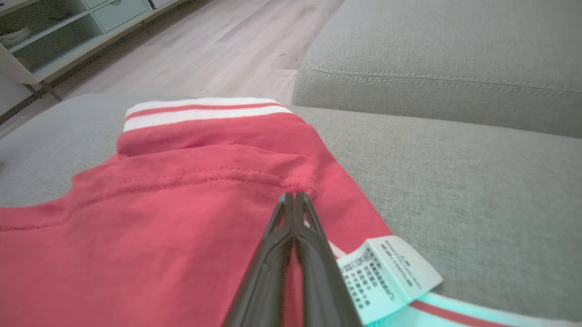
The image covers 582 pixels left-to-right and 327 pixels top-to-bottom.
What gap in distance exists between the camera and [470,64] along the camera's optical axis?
26.4 centimetres

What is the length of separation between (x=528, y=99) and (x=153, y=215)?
380 mm

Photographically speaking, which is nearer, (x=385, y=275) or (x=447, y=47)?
(x=385, y=275)

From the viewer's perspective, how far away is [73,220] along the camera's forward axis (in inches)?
4.57

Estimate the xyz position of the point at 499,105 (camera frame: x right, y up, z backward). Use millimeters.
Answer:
(247, 92, -257)

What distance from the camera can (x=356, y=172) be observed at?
14.7 cm

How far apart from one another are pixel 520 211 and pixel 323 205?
0.346ft

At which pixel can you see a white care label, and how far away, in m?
[386,272], 0.086 m

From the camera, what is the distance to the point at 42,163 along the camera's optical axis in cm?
23.0

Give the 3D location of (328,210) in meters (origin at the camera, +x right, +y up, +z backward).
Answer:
(0.018, -0.014, -0.109)

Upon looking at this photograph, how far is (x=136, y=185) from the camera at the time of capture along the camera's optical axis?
0.11 meters

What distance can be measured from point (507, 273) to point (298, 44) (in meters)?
1.35

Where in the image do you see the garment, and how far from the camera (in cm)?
(181, 204), 9.9 cm

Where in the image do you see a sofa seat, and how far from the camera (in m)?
(455, 58), 0.272 m

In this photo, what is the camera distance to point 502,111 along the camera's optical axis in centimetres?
25.8

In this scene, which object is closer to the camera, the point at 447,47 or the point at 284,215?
the point at 284,215

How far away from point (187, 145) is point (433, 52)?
1.075 ft

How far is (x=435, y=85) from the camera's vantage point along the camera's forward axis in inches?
11.00

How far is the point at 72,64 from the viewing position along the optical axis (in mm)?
1408

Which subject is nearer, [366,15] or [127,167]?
[127,167]
